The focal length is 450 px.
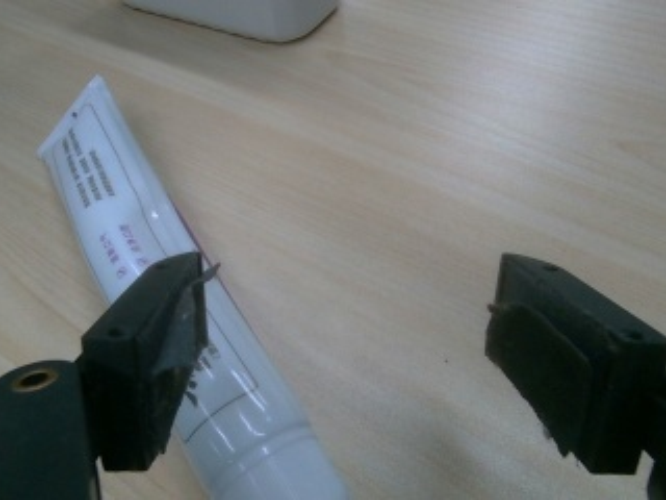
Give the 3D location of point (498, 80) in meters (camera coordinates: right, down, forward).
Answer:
(0.080, -0.083, 0.225)

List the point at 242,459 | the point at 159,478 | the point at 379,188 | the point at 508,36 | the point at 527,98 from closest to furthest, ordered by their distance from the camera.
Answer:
the point at 242,459
the point at 159,478
the point at 379,188
the point at 527,98
the point at 508,36

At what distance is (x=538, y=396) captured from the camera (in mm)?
83

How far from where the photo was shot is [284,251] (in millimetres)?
167

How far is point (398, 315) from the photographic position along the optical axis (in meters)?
0.15

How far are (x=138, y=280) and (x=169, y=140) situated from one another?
0.14 metres

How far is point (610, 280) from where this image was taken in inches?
6.22

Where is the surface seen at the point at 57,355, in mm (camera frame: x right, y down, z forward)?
(-91, 35, 142)

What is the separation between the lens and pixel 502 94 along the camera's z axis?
0.22 metres

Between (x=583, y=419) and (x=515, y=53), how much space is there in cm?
21.6

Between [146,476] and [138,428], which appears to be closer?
[138,428]

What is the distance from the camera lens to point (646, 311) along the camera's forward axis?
151 millimetres

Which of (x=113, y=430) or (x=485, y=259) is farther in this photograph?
(x=485, y=259)

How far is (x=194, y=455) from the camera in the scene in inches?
4.09

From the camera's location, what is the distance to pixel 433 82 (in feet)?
0.74

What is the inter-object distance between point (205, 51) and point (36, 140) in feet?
0.33

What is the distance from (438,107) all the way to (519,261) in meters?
0.14

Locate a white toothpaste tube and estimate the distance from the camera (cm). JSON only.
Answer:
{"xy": [125, 232], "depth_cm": 13.5}
